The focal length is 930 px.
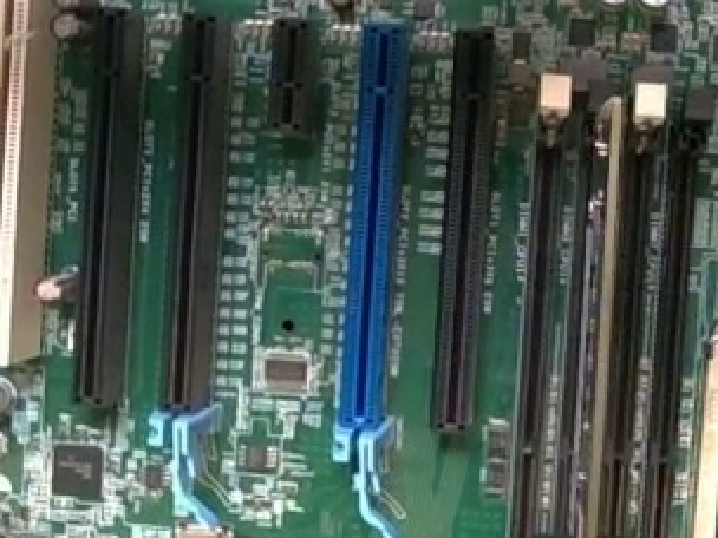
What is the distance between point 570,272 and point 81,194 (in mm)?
115

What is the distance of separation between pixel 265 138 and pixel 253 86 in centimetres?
1.2

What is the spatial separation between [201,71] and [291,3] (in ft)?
0.086

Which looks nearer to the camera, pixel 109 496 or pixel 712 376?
pixel 712 376

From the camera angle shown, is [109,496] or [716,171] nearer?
[716,171]

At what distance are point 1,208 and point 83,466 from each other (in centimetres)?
6.3

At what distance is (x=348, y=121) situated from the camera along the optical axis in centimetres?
21.8

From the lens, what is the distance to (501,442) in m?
0.218

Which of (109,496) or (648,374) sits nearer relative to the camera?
(648,374)

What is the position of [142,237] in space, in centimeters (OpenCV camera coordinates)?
(-4.9, -0.8, 22.7)

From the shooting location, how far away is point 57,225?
0.753 feet

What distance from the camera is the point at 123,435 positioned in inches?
9.15

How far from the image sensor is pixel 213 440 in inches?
9.00

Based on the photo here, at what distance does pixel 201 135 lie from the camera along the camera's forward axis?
21.8 cm

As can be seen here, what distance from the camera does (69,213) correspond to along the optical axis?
22.9 cm

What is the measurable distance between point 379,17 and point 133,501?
128 millimetres

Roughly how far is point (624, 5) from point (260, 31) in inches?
3.32

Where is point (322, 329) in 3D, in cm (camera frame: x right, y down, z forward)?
(-0.8, 1.4, 22.3)

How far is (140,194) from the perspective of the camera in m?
0.226

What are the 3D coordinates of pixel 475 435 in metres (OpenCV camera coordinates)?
(0.028, 0.039, 0.219)

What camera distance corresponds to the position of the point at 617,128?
0.615ft
